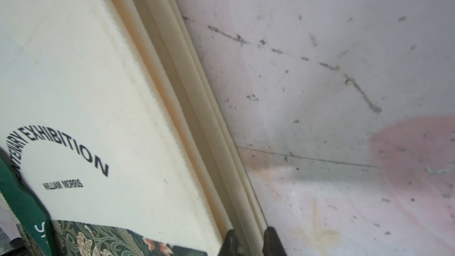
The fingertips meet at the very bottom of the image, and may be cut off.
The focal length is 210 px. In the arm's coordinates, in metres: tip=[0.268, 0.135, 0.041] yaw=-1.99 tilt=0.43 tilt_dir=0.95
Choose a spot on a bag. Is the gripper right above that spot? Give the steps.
Bag: at (63, 83)
Spot straight below the gripper: (270, 197)
Offset right in the picture ≈ -0.101 m
Offset up in the picture ≈ 0.058 m
Picture right, in the arm's axes = (cos(yaw), sin(yaw)) = (cos(-1.99), sin(-1.99)) = (-0.407, -0.913)
Picture up, in the arm's axes = (-sin(yaw), cos(yaw)) = (0.913, -0.407)
Move = offset right · picture right + offset up · picture up = -0.101 · (-0.407, -0.913) + 0.058 · (0.913, -0.407) = (0.094, 0.069) m
Target = tip + move = (0.268, 0.135) + (0.094, 0.069) = (0.362, 0.204) m
Length of the move = √(0.094² + 0.069²) = 0.117 m
Lined up (within 0.02 m)? 0.117 ≥ 0.02, so no
